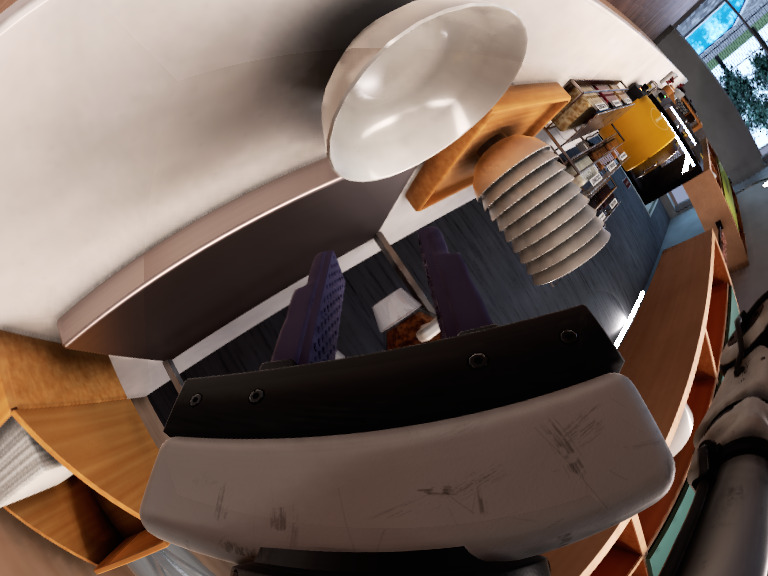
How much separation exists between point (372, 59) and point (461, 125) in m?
0.150

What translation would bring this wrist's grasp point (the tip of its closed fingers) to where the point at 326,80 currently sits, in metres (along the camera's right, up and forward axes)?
(-0.037, 0.126, 0.022)

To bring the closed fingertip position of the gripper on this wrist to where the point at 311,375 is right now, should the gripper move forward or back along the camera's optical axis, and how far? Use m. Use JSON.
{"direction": "back", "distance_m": 0.085}

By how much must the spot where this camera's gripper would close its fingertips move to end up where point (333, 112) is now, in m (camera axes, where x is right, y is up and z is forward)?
(-0.021, 0.066, -0.027)

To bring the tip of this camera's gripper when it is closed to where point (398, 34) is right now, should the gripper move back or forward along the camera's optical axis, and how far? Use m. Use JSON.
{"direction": "back", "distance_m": 0.058}

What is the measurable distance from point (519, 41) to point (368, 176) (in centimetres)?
14.6

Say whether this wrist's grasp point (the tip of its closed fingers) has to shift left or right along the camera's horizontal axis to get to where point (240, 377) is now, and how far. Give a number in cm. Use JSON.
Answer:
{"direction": "left", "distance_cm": 3.5}

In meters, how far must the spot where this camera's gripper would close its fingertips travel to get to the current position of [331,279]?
0.031

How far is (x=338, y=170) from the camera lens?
17.7cm

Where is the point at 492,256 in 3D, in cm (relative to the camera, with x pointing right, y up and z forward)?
(89.0, 25.8, 239.5)

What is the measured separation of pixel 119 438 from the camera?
205 mm

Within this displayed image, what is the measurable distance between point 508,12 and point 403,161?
0.147 meters

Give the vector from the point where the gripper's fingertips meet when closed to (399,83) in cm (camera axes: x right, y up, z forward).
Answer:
(1.4, 13.4, 3.8)

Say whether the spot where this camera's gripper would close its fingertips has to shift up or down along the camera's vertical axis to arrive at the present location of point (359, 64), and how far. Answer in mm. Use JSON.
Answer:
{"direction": "up", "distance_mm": 79}

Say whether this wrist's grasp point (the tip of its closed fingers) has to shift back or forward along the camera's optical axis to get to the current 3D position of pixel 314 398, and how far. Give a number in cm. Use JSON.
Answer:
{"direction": "back", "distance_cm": 9.1}

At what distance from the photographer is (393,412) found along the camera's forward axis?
0.054m

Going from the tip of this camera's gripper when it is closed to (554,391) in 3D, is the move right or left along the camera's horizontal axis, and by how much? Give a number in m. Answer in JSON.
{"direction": "right", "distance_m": 0.034}

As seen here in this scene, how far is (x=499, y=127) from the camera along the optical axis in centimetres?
39.1

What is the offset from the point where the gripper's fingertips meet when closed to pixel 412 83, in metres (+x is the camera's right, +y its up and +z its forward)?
(0.024, 0.141, 0.046)

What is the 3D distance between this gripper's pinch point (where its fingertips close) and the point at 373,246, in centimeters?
59.8
